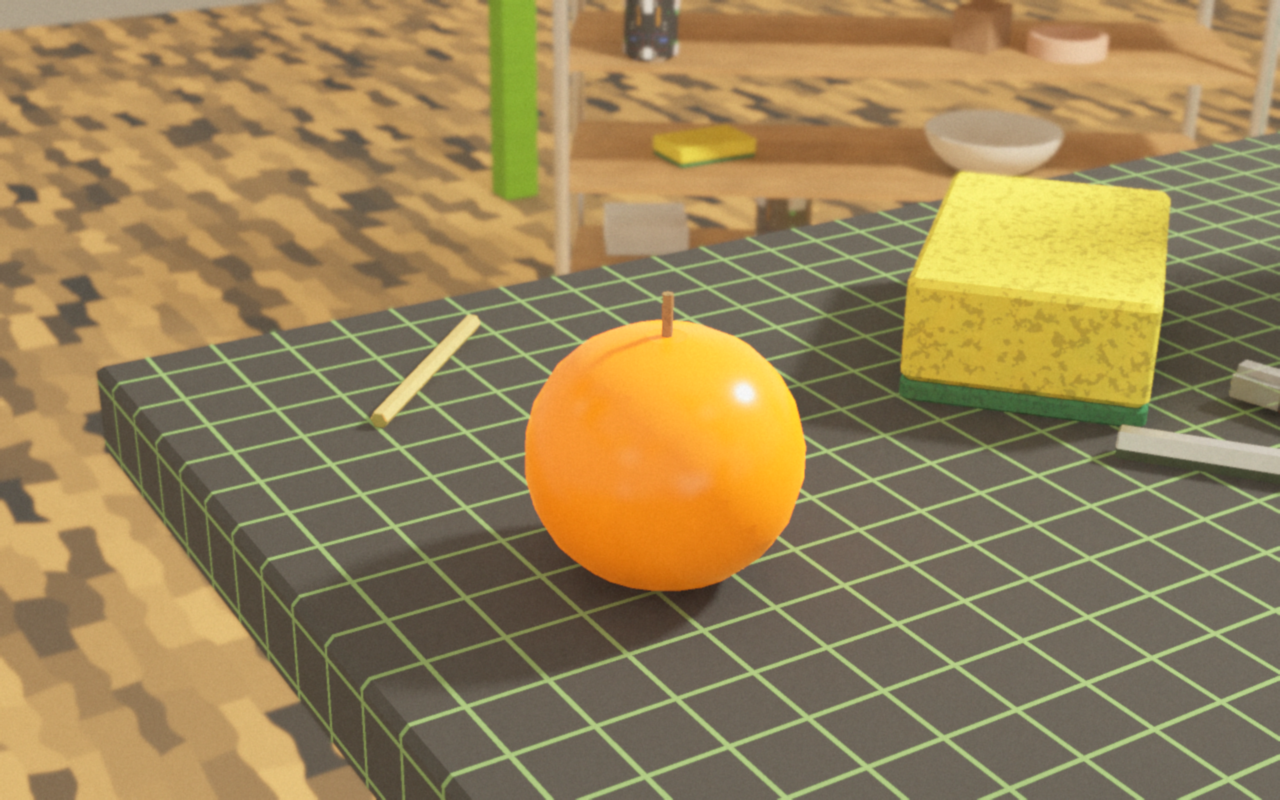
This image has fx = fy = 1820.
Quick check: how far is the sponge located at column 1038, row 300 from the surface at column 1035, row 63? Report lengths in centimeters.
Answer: 169.4 centimeters.
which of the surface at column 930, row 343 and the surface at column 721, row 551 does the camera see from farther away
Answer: The surface at column 930, row 343.
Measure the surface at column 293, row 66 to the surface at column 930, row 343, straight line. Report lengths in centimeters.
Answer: 407.2 centimeters.
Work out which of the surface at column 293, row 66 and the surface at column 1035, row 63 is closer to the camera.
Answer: The surface at column 1035, row 63.
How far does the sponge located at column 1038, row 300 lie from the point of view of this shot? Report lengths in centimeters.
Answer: 50.1 centimeters.
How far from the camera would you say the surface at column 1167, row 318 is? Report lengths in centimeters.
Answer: 58.5 centimeters.
